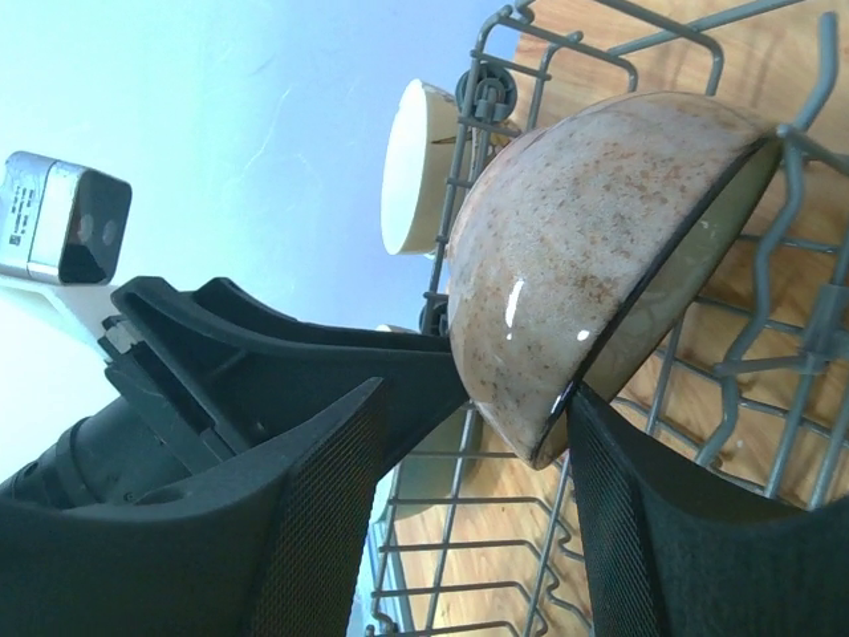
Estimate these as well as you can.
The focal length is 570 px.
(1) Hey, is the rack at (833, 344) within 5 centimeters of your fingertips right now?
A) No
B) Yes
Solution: A)
